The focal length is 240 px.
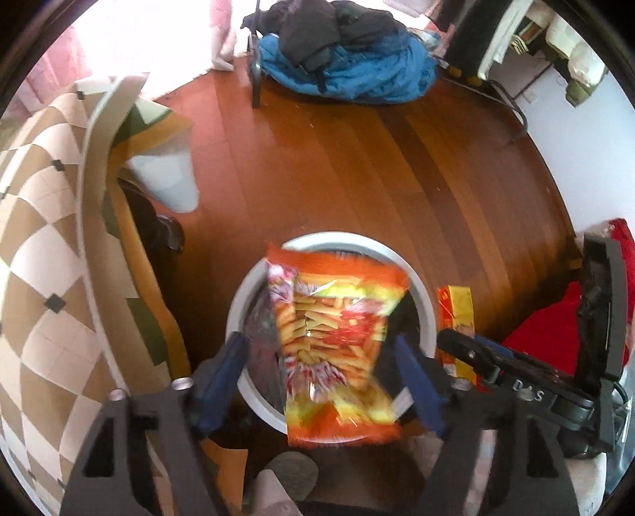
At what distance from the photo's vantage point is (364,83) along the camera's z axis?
54.3 centimetres

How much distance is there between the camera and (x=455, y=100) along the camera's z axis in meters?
0.829

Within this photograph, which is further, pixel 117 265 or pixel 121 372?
pixel 117 265

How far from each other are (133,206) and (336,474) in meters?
0.737

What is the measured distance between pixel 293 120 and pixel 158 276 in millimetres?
556

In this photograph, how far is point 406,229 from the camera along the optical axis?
61.7 cm

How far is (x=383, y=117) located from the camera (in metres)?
0.688

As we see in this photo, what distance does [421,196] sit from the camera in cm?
64.9

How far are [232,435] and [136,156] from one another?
1.932 feet

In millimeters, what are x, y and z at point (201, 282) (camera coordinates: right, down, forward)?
(-263, 30, 495)

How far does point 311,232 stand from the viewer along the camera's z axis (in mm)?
565

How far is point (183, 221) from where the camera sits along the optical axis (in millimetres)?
509

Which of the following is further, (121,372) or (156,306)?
(156,306)

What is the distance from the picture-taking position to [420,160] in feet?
2.226

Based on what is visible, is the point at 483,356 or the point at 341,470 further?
the point at 341,470

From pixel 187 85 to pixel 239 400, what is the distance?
991mm

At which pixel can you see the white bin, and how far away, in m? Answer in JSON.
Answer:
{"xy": [425, 302], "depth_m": 0.289}

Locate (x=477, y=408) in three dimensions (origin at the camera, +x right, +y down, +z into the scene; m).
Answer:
(0.054, 0.047, 0.060)
